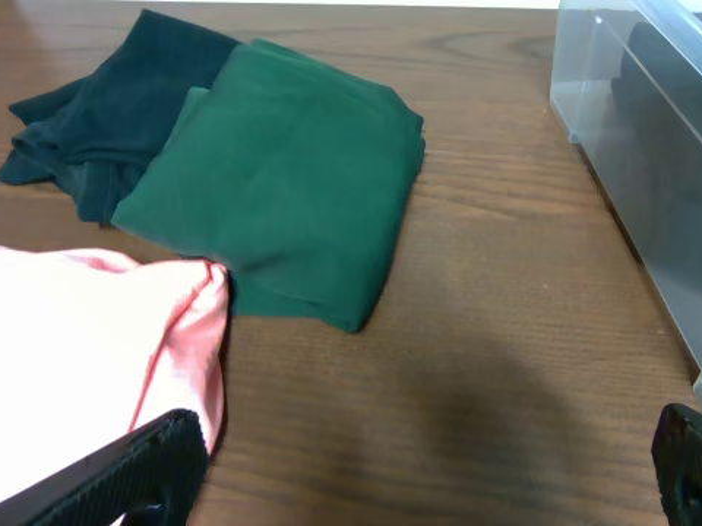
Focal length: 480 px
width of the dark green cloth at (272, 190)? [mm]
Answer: about 124 mm
